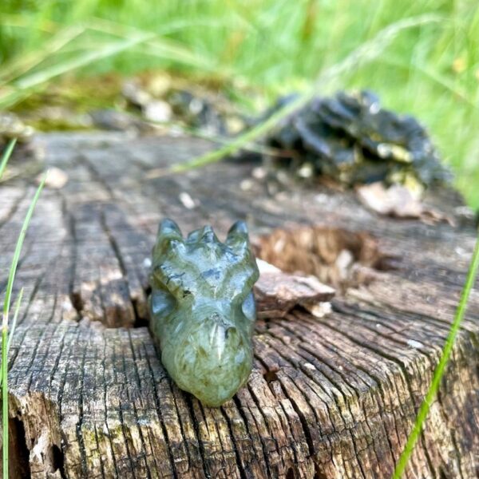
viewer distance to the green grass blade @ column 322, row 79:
29.4 centimetres.
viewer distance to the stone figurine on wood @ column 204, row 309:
17.7 centimetres.
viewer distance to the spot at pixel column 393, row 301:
21.6 centimetres.
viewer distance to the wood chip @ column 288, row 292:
20.6 centimetres.
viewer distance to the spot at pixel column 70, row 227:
25.7 centimetres.
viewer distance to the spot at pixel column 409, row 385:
18.3 centimetres.
